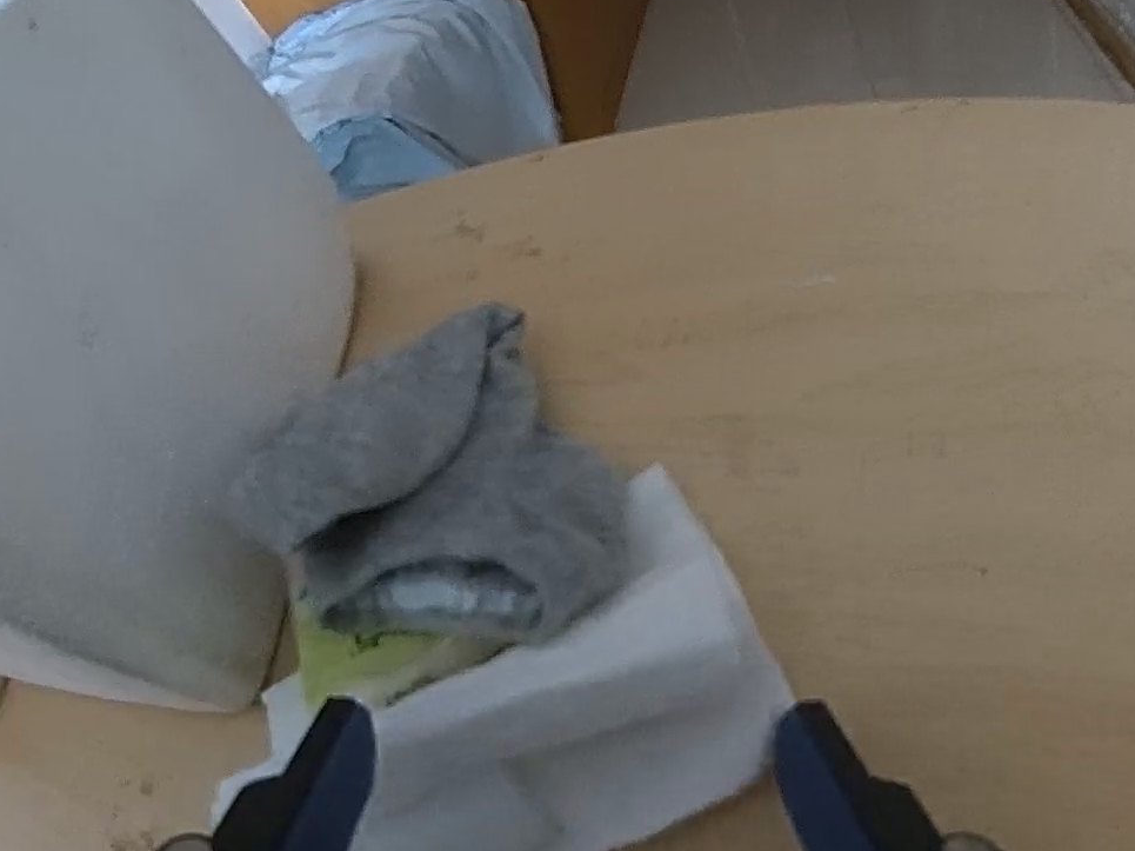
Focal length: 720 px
- The gripper's maximum opening is 200 mm. Is the sock too wide to go between the fingers?
(a) No (b) Yes
- (a)
- Look at the foam block at [19, 381]: is the sock to its left or its right in the photo?
(a) right (b) left
- (a)
